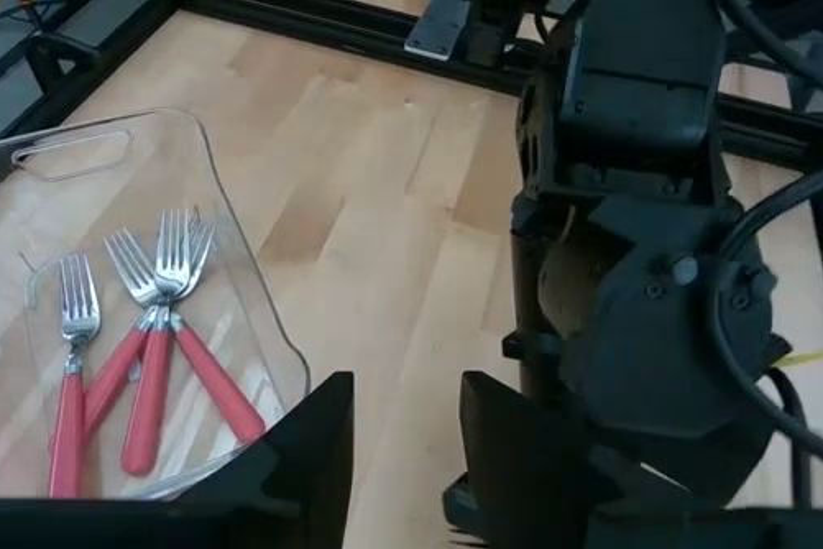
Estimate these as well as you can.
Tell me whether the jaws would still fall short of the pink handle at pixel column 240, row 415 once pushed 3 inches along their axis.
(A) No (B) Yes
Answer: B
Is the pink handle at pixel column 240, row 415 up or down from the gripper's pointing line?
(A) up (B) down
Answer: B
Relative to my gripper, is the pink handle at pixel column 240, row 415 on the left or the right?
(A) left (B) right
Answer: A
